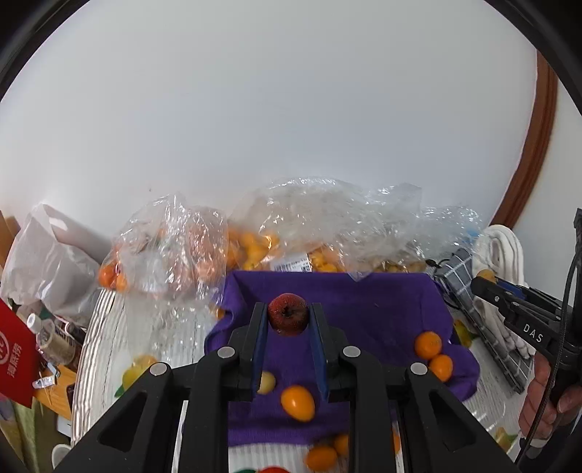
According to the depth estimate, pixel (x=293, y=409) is 18.1 cm from the camera.
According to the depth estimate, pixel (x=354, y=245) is 33.2 cm from the camera.
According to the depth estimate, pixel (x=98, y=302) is 25.4 cm from the camera.
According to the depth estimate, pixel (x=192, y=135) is 27.6 cm from the camera.
